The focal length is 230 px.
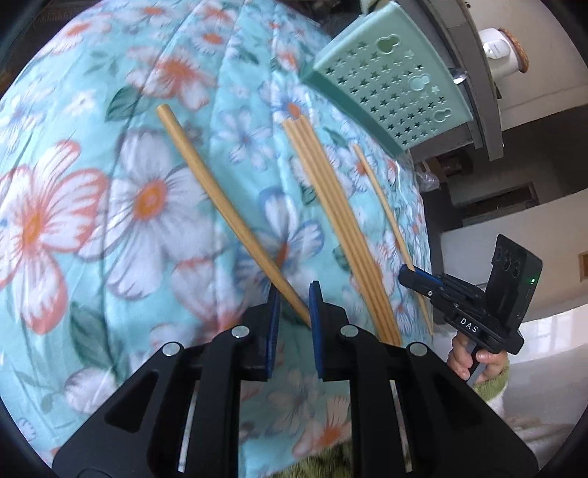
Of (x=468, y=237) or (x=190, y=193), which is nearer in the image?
(x=190, y=193)

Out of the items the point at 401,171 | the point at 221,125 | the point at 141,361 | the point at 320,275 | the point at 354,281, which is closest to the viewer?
the point at 141,361

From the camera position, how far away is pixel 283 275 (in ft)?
0.413

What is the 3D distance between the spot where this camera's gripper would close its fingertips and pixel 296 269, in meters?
0.014

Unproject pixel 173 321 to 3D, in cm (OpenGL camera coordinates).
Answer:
(-4.9, -3.5, -7.6)

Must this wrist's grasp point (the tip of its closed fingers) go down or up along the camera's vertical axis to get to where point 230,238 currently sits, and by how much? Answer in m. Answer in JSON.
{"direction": "up", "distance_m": 0.033}

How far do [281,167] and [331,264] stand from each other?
7.6 centimetres

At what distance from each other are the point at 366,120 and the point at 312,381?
0.921 feet

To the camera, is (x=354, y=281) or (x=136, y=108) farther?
(x=354, y=281)

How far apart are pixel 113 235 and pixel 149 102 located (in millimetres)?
75

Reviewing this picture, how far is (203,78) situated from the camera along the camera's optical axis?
0.393 ft

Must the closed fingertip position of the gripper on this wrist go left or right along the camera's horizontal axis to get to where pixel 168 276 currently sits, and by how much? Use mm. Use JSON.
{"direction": "left", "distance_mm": 51}

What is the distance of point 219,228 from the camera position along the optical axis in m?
0.103

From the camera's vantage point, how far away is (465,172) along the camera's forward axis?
10.975ft

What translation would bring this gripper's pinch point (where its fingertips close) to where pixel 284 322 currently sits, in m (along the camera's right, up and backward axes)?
(-0.006, -0.013, 0.013)

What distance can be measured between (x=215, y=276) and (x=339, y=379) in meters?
0.066

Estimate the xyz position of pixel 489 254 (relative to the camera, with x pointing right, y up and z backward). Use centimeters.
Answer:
(216.9, -22.3, -182.7)

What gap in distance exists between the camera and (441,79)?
0.545ft

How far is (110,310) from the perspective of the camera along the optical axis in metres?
0.061

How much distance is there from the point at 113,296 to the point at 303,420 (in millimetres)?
125

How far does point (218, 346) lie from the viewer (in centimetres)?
6.6

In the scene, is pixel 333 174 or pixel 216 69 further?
pixel 333 174

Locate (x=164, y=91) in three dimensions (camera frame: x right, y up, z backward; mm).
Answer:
(-76, 84, -96)

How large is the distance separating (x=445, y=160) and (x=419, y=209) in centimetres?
446.0

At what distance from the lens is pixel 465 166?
327.9cm

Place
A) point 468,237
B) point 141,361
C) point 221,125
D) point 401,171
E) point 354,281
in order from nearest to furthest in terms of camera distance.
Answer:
point 141,361 < point 221,125 < point 354,281 < point 401,171 < point 468,237

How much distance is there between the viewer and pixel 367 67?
0.184 meters
